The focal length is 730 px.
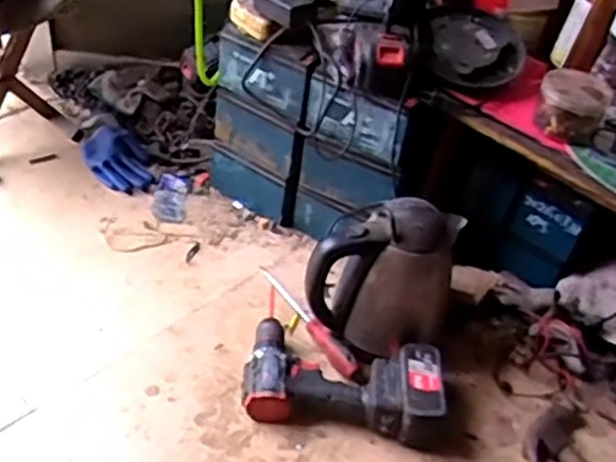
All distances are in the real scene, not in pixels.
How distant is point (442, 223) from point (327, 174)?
0.712 feet

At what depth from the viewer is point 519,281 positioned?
3.694 feet

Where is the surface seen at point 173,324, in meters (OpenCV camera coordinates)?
(-0.190, 0.131, 1.036)

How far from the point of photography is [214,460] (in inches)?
35.28

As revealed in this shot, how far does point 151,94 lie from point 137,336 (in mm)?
517

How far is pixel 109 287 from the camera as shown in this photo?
1.070 m

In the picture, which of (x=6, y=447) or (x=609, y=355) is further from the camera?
(x=609, y=355)

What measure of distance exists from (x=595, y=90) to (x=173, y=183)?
0.673 meters

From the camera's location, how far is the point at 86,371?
962mm

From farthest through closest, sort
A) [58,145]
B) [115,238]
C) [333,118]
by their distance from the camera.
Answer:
[58,145] → [115,238] → [333,118]

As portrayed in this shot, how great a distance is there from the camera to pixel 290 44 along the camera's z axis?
1012 mm

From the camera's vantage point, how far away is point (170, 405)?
94.0cm

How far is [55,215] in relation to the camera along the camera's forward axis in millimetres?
1168

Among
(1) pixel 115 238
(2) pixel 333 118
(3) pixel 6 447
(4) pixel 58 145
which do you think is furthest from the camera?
(4) pixel 58 145

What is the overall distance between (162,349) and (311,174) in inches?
13.21

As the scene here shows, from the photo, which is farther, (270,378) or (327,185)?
(327,185)

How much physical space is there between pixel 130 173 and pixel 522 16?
0.684m

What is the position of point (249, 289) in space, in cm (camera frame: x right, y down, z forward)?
(-8.8, 8.7, 109.6)

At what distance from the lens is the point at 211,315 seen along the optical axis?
1.056 m

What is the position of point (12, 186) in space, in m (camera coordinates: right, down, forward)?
(-0.494, -0.074, 1.211)

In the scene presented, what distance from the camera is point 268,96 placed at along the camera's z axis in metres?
1.081

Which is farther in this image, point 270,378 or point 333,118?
point 333,118

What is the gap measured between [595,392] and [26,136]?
1042 mm
